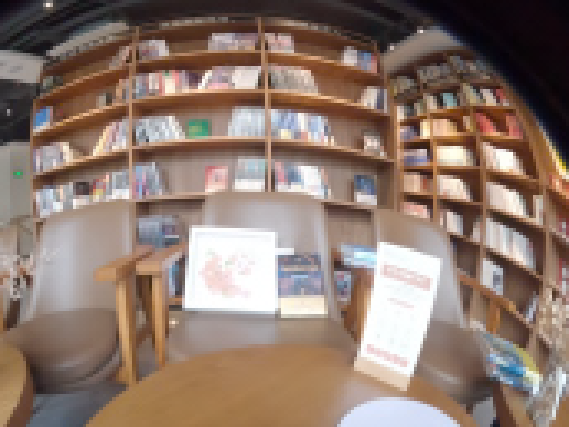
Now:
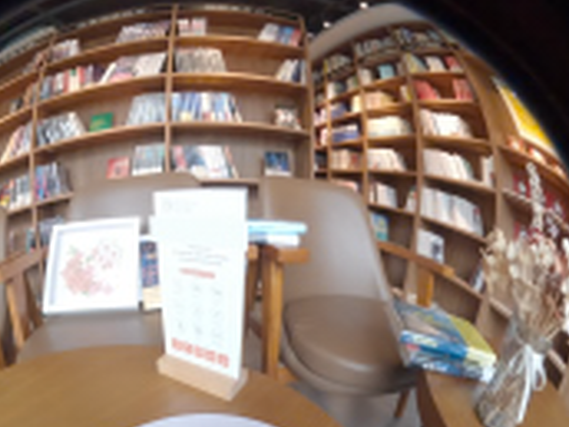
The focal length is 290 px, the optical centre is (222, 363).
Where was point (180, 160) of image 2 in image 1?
[279, 175]
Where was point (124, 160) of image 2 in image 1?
[222, 168]
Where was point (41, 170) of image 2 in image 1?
[139, 168]
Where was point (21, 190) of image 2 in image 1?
[118, 185]
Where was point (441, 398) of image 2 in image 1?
[510, 402]
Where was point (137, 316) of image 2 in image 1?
[273, 321]
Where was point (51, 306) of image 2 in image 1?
[191, 302]
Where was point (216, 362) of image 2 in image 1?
[398, 364]
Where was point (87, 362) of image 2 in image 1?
[289, 355]
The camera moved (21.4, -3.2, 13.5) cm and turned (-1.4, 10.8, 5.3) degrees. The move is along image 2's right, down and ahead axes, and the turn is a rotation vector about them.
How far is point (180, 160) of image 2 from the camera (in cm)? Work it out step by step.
Same point in image 1: (279, 175)
Lens distortion: too large to triangulate
Depth ≈ 138.5 cm
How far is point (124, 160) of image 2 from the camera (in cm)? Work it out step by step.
Same point in image 1: (222, 168)
Lens distortion: too large to triangulate
Depth ≈ 149.4 cm
